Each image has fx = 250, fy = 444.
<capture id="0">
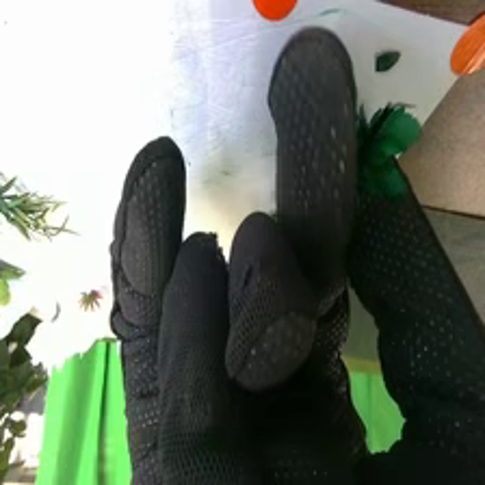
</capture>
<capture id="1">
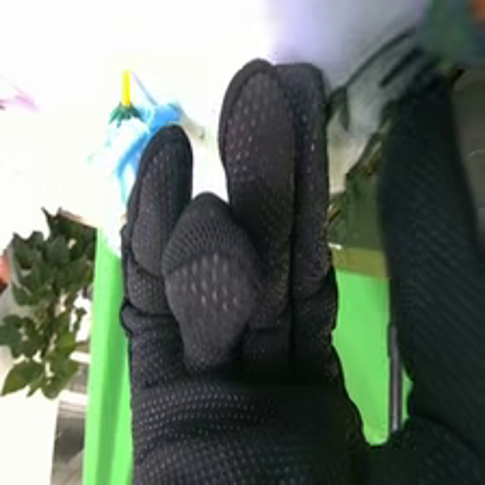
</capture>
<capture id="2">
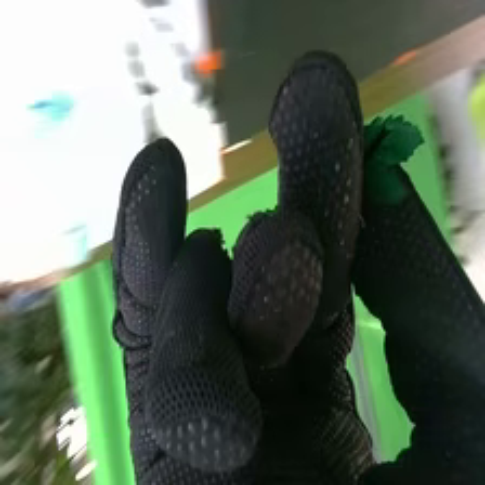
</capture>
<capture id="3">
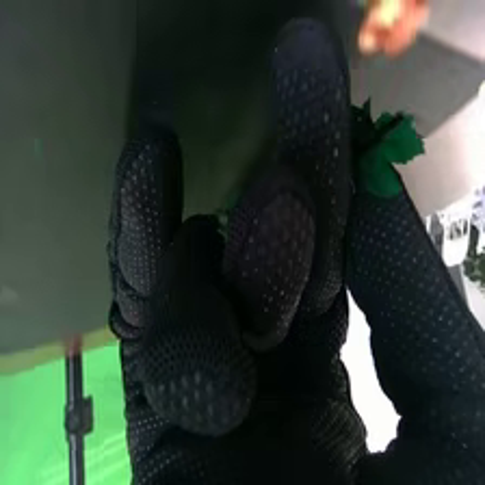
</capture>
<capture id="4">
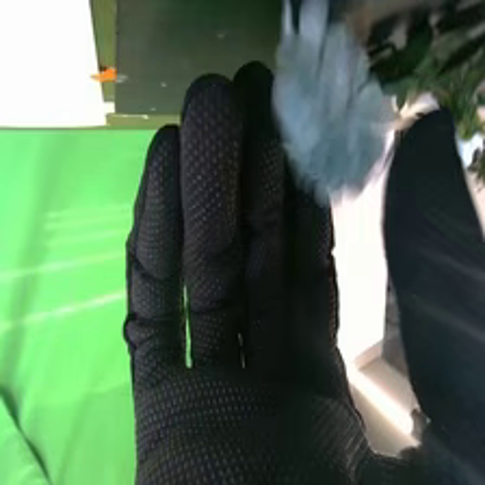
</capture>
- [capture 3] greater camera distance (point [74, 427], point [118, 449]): point [118, 449]
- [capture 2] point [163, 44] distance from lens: 6.9 in
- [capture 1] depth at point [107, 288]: 47.7 in
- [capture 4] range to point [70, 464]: 38.6 in
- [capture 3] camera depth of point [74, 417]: 14.2 in
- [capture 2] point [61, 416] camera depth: 96.4 in
